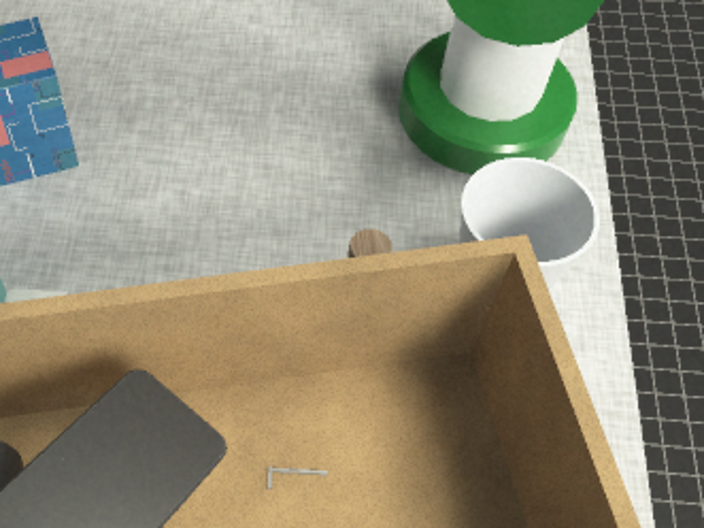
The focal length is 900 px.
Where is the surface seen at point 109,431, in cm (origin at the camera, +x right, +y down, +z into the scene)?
(-12.7, 8.7, 45.6)

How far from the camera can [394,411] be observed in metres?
0.587

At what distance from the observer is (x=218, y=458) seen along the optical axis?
47.5 cm

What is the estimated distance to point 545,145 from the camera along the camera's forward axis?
0.695 meters

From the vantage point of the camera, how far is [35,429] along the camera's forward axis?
0.554 metres

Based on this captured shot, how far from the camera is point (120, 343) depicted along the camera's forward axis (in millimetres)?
512

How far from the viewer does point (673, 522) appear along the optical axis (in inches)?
59.49

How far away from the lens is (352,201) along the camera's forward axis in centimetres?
68.6

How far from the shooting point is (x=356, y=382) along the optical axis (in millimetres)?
596

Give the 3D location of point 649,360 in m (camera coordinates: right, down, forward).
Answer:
(0.529, 0.176, 1.681)

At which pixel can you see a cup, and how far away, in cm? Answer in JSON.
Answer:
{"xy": [532, 211], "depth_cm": 64.0}
